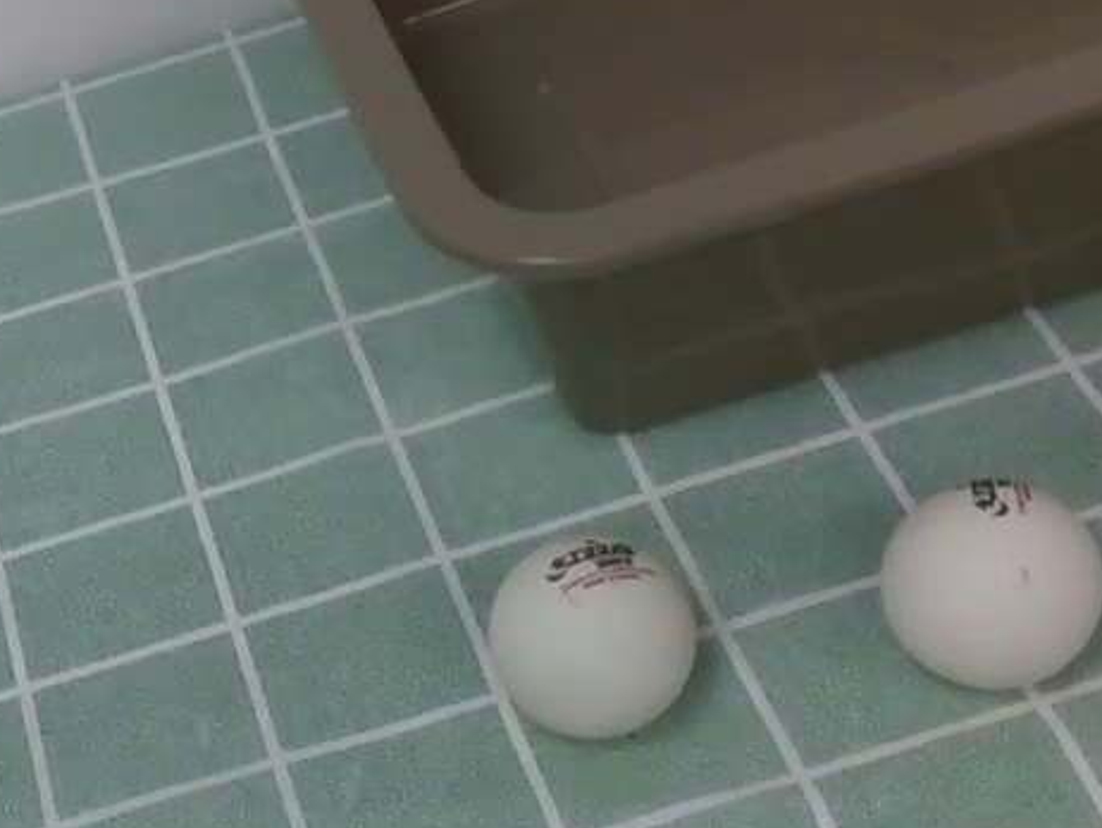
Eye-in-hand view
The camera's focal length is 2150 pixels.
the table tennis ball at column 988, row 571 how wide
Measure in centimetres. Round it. 4
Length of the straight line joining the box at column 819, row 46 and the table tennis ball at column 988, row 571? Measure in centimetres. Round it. 20
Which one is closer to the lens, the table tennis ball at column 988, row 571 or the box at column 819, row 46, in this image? table tennis ball
